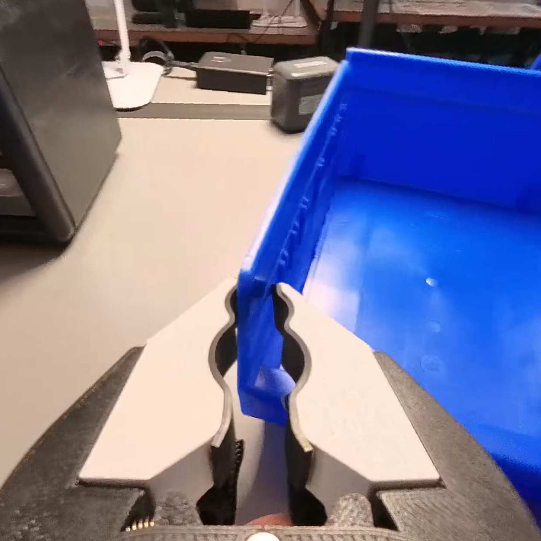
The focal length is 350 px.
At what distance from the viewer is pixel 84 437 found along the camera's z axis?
0.07 metres

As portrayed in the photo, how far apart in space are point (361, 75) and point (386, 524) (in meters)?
0.33

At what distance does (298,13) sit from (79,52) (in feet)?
5.62

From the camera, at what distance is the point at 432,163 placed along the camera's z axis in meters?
0.34

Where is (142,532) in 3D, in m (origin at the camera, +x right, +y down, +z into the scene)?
(-0.019, 0.040, 0.047)

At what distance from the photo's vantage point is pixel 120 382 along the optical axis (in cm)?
8.0

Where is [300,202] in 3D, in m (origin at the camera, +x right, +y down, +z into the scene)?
(0.016, -0.034, 0.197)

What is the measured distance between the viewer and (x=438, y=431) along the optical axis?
7.1cm

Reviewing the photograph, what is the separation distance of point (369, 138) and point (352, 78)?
0.168ft

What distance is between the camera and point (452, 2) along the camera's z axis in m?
1.69

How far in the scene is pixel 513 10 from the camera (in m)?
1.61

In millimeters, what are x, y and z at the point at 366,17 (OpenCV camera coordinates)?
(141, -360, 573)

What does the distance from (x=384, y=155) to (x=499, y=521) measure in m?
0.33

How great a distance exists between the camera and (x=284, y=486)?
15.8cm

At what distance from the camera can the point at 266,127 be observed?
0.45 m

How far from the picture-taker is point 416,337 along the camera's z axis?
22.7cm
